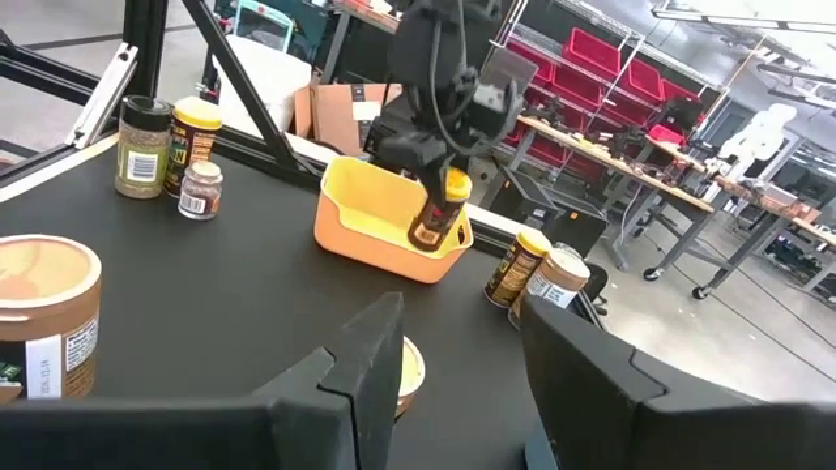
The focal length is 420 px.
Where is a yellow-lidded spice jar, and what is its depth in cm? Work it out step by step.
Location: (529, 247)
Edges: (503, 258), (529, 276)
Span in the image = sqrt((529 - 503)^2 + (276 - 258)^2) = 32 px
True span ≈ 4.1 cm
Depth = focal length * true span / span in the image = 420 * 4.1 / 32 = 53.8 cm
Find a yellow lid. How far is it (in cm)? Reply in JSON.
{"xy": [196, 111], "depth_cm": 46.6}
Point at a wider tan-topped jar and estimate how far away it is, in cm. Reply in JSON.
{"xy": [50, 266], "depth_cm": 22.8}
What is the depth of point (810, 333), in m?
4.22
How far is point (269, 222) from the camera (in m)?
0.54
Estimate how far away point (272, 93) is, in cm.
201.3
